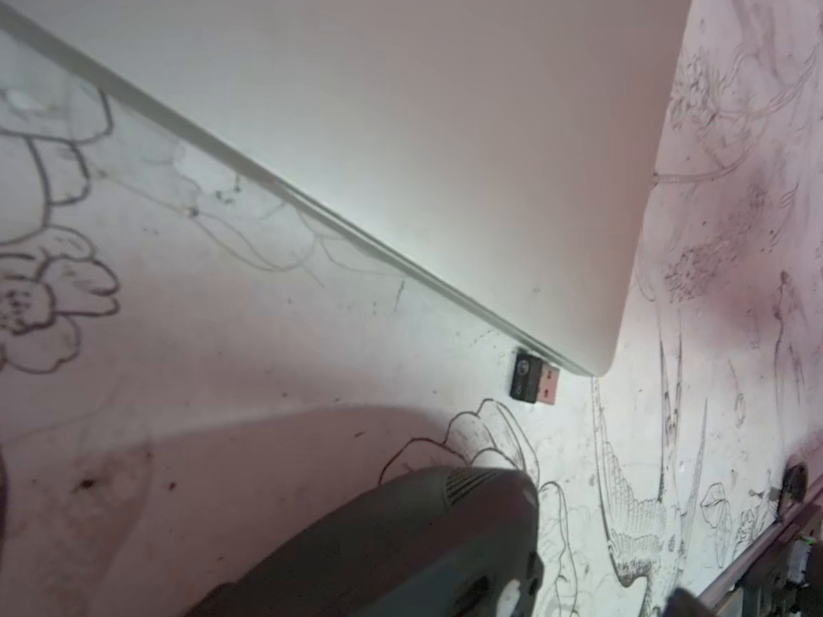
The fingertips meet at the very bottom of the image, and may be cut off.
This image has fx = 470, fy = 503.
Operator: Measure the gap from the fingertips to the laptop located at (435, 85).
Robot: 0.109 metres in a straight line.
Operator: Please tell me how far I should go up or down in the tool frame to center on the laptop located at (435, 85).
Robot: Shift 0.090 metres up.
